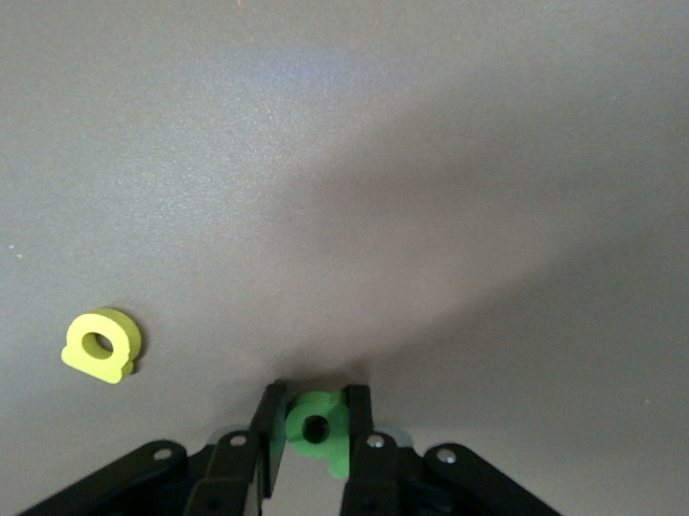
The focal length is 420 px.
The real-world distance between the surface at (x=164, y=57) and the surface at (x=320, y=473) is approximately 16.2 cm.
Measured from the camera, the surface at (x=498, y=349) is 14.9 cm away.
Relative to the camera, the surface at (x=349, y=282) sits at a depth of 14.7 cm.
The z-distance from the camera to the surface at (x=164, y=57) is 13.6 cm.
The surface at (x=222, y=343) has a depth from the camera of 15.6 cm.
The z-distance from the camera to the surface at (x=631, y=237) is 13.7 cm.
From the viewpoint of this photo, the surface at (x=622, y=362) is 14.6 cm away.
